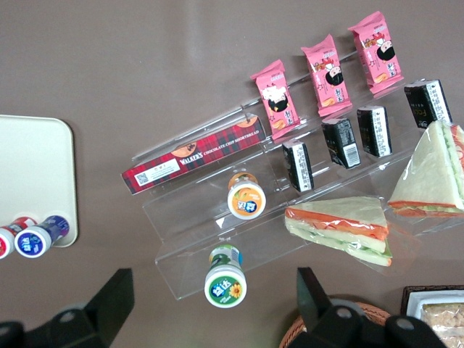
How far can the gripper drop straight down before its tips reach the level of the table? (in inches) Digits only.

16.1

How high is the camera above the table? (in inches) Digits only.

21.7

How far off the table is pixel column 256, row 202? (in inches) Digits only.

6.7

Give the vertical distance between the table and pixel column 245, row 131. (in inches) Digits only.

4.4

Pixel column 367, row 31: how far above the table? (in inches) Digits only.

2.6

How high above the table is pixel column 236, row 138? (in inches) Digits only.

4.4

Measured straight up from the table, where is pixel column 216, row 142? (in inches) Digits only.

4.4

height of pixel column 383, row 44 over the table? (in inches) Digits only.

2.6

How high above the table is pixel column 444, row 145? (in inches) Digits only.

7.5

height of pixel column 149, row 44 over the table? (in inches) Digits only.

0.0

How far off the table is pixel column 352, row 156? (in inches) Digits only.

5.6

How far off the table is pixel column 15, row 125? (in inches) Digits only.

0.0

